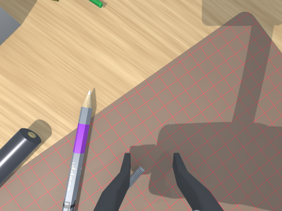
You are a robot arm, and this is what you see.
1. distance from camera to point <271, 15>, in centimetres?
Close to 16.8 centimetres.
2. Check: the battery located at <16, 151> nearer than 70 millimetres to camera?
No.
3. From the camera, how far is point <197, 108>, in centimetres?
Maybe 15.5 centimetres.
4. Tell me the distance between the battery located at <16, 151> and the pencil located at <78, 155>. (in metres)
The distance is about 0.043 metres.
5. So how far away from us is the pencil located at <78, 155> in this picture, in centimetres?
Roughly 13.6 centimetres.
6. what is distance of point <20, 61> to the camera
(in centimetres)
Point <20, 61> sits about 14.7 centimetres away.
